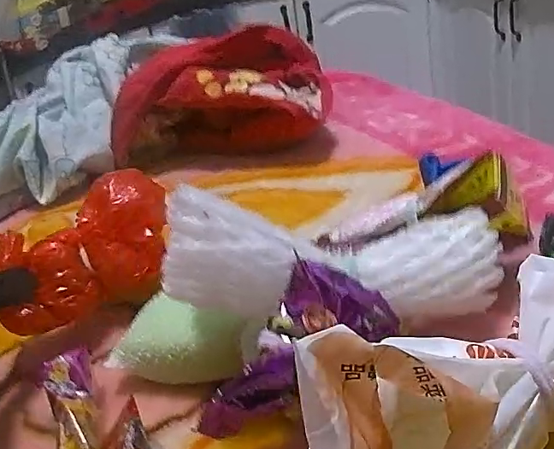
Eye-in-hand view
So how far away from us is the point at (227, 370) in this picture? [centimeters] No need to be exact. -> 22
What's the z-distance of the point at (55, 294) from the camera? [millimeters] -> 261
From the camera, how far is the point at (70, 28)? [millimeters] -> 1363
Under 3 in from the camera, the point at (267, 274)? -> No.
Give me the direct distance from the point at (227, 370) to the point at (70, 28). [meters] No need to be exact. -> 1.43
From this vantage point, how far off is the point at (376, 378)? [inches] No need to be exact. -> 4
